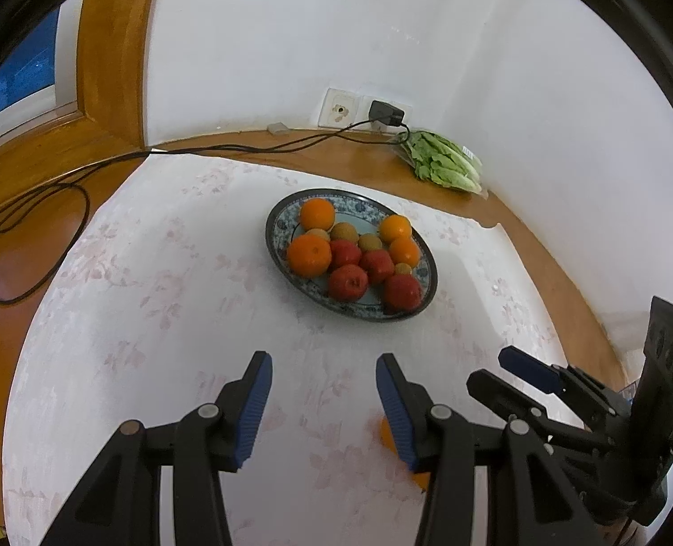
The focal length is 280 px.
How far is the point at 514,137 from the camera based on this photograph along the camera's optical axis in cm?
53.9

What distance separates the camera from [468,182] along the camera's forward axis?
495 mm

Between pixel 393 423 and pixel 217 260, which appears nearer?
pixel 393 423

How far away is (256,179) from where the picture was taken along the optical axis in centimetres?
32.3

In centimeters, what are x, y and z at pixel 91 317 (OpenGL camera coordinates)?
(-18.5, -3.1, -14.4)

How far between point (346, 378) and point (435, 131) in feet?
2.582

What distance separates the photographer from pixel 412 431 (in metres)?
0.070

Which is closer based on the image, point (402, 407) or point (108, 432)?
point (402, 407)

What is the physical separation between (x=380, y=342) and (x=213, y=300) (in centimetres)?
13.8

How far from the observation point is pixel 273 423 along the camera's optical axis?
151 mm

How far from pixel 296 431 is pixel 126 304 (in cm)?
15.7

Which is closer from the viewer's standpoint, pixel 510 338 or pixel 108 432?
pixel 108 432

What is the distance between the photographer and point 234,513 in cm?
10.4

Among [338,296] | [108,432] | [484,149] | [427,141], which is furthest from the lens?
[484,149]

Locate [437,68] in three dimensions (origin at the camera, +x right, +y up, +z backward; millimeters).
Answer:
(264, 529, -523)

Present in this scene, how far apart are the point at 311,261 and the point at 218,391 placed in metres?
0.118

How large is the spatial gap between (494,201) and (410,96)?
33.4 centimetres

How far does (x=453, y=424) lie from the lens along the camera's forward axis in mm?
68

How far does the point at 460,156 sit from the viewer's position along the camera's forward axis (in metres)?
0.502

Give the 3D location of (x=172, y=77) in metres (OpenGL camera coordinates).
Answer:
(-0.228, 0.289, -0.265)

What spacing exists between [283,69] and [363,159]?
8.66 inches

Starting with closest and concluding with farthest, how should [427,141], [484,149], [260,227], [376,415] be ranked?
[376,415] → [260,227] → [427,141] → [484,149]

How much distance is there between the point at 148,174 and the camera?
27.3 cm
